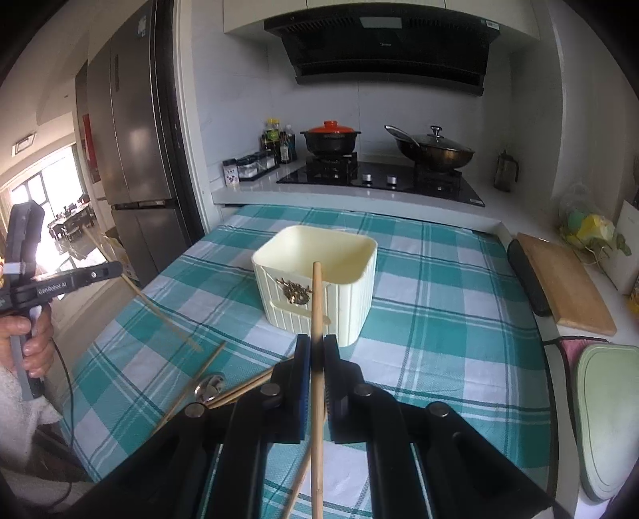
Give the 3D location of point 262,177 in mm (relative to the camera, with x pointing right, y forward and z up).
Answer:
(-221, 967, 417)

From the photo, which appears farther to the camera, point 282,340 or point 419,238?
point 419,238

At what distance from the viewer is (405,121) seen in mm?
952

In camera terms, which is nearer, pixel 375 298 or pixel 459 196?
pixel 375 298

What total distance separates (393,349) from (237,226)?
22.89 inches

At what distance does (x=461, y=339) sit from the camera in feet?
1.12

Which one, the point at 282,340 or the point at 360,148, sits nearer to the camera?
the point at 282,340

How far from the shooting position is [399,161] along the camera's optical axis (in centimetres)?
107.4

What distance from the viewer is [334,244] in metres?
0.40

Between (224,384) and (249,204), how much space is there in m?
0.69

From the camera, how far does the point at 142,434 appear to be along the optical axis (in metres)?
0.23

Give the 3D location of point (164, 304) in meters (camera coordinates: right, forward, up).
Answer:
(-0.323, 0.453, -0.062)

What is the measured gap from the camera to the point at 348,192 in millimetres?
740

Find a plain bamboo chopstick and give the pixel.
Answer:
[318, 303]

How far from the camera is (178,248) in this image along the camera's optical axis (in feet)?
3.48

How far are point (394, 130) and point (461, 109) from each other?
64.1cm

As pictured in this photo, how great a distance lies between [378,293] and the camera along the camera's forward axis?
448 mm

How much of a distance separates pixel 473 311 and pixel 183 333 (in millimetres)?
533
